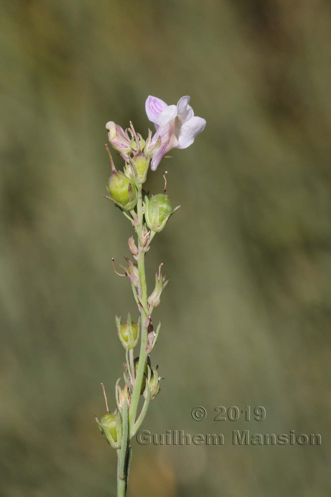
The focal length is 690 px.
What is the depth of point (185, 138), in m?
0.105
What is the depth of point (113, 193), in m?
0.096
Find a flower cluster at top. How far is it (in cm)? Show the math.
Position in the image: (149, 152)
Edges: (120, 207), (183, 96)
Span in pixels = √((183 - 120)² + (207 - 96)²) = 128 px
Real span ≈ 1.9 cm
Distance from the camera = focal length × real span / span in pixels = 690 × 1.9 / 128 = 10.2 cm
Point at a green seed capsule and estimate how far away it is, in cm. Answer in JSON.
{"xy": [158, 211], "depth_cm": 9.7}
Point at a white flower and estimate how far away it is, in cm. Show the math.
Position in the image: (172, 125)
Edges: (155, 170), (182, 96)
Span in pixels = √((182 - 155)² + (170 - 96)²) = 79 px
Real span ≈ 1.2 cm
Distance from the camera = focal length × real span / span in pixels = 690 × 1.2 / 79 = 10.5 cm
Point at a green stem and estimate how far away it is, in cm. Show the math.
Position in the image: (142, 316)
Edges: (132, 427), (140, 187)
Span in pixels = √((140 - 132)² + (427 - 187)²) = 240 px
Real span ≈ 3.4 cm
Distance from the camera = focal length × real span / span in pixels = 690 × 3.4 / 240 = 9.8 cm
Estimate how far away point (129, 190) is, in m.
0.096
